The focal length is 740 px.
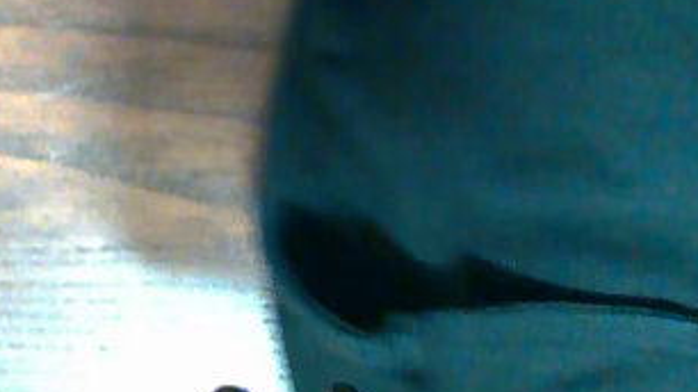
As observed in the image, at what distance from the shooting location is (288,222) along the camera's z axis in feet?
0.49

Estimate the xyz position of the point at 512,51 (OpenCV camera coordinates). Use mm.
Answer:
(31, -28, 147)

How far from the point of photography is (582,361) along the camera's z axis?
159 millimetres

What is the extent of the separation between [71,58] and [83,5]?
11 millimetres

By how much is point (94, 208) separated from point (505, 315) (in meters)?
0.09

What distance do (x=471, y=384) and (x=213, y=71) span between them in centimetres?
8.3

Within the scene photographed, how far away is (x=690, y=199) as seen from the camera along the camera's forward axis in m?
0.16

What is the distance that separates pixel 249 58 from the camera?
0.487ft

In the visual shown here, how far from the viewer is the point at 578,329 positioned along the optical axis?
15.7 centimetres

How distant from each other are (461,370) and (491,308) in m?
0.01

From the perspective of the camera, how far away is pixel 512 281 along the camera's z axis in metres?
0.15

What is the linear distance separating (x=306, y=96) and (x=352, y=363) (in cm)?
5.5

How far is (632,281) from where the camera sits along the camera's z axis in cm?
15.7

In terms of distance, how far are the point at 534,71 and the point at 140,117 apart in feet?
0.26

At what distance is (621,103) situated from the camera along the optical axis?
0.496 ft

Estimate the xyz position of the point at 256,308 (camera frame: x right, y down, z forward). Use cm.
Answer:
(-2.0, 2.4, 15.5)

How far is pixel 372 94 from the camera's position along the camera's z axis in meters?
0.15

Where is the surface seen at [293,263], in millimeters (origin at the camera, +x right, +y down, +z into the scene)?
(-12, 13, 150)
